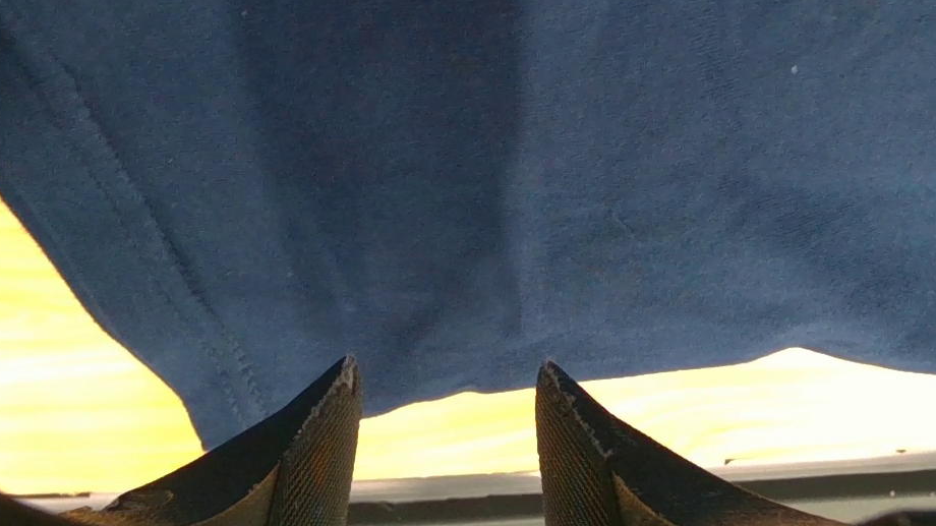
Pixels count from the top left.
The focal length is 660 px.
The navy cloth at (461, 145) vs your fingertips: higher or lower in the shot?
Higher.

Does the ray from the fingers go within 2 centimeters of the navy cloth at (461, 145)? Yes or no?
no

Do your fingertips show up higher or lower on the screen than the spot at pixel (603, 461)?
Higher.

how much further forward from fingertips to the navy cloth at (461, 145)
About 2.2 centimeters.

